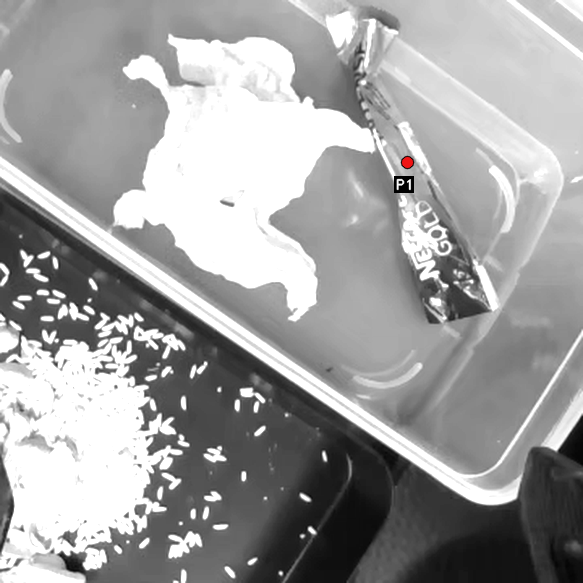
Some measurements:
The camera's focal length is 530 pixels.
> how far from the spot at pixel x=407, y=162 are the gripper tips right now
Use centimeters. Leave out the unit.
22
